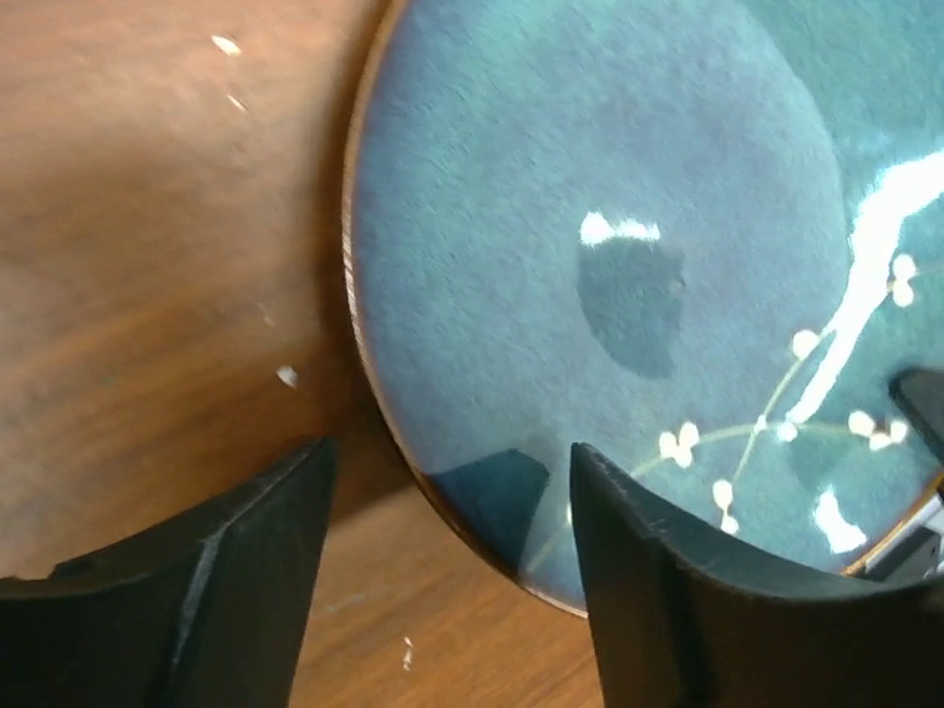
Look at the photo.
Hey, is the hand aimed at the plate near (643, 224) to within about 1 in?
No

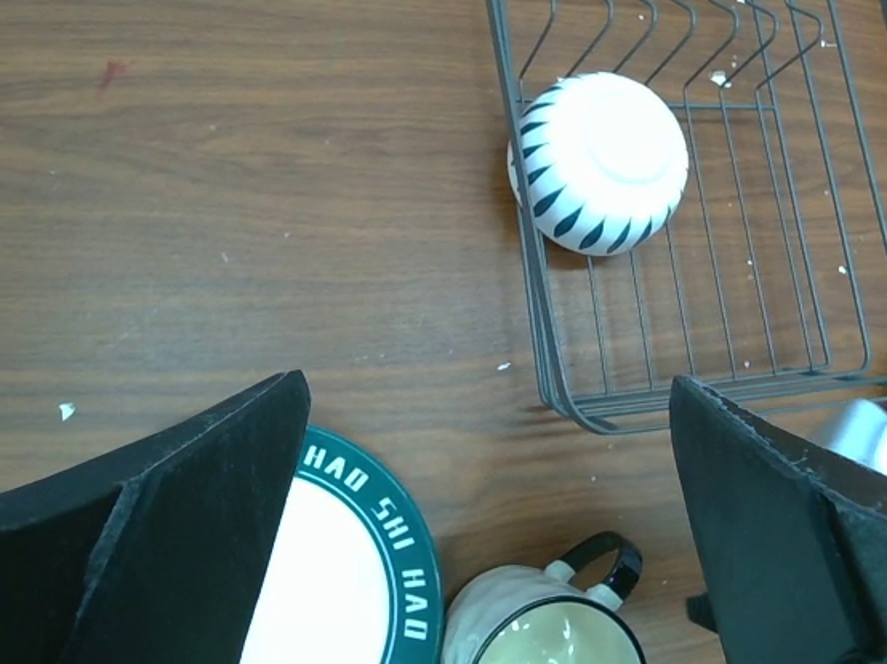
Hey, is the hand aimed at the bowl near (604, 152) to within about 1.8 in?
No

